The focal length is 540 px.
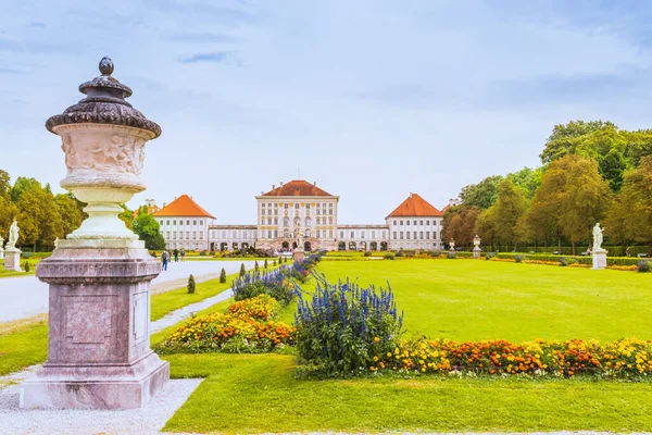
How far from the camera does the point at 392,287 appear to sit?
17.5 metres

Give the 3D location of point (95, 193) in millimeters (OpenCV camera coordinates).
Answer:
(-2095, -222, 4902)

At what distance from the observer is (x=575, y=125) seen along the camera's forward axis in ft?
202

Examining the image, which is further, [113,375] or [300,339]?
[300,339]

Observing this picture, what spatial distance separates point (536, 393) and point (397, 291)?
11.1 meters

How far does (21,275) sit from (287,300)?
17674mm

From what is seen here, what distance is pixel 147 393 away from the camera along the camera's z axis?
15.8 ft

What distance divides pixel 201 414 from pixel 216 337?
2.92 m

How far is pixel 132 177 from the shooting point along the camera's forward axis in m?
4.96

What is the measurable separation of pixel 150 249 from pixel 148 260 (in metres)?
74.1

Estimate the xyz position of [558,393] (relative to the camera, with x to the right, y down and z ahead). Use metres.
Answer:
(2.16, 1.64, 5.04)

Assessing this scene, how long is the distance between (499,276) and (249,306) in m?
16.4

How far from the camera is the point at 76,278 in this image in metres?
4.61

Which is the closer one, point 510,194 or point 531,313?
point 531,313

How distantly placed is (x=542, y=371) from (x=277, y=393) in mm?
2808

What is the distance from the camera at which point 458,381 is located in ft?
17.8

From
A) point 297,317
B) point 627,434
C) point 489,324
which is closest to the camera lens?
point 627,434

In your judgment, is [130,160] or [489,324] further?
[489,324]

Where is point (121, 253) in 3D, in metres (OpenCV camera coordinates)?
(-1.81, 0.32, 4.78)

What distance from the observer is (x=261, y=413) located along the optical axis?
446 cm

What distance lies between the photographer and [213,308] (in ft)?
41.0

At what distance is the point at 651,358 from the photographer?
5.81 m

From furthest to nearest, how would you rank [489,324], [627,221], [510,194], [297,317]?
[510,194]
[627,221]
[489,324]
[297,317]
